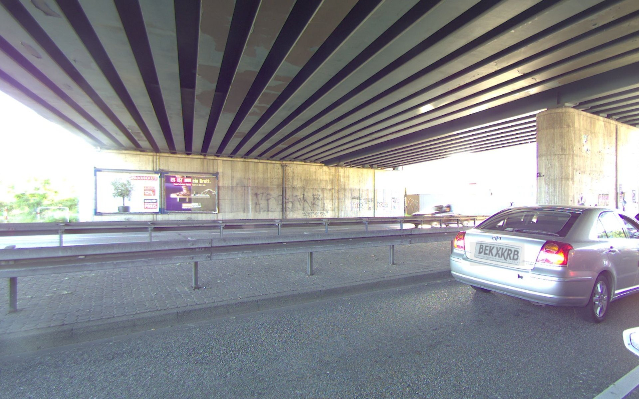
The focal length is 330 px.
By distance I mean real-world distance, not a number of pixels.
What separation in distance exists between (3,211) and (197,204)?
1080 cm

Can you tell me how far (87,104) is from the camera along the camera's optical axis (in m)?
12.9

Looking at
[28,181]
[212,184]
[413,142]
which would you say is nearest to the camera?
[413,142]

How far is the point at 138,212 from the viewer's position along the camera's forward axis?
22224 millimetres

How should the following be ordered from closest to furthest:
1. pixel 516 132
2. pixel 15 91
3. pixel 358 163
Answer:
pixel 15 91, pixel 516 132, pixel 358 163

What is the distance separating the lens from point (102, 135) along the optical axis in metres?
19.0

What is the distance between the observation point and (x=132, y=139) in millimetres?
22635

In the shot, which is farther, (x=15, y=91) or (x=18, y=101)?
(x=18, y=101)

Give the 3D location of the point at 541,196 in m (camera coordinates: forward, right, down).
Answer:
(12.44, 8.35, -0.22)

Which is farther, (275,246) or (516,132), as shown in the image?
(516,132)

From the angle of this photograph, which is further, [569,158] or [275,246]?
[569,158]

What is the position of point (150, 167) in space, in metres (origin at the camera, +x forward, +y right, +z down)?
(22.58, -11.81, -2.27)

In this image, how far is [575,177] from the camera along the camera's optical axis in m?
12.4

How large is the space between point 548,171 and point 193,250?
1296 cm

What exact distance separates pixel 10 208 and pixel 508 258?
3083 cm

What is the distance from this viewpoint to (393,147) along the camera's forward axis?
24677 mm

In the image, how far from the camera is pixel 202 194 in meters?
24.3

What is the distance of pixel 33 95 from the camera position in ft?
42.4

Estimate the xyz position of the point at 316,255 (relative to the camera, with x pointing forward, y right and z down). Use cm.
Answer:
(763, -13, 121)

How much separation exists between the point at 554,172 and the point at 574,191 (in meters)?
1.14

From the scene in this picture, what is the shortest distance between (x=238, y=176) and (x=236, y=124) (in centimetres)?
974

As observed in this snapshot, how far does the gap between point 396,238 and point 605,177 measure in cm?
1276

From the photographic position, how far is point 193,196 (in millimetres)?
23933
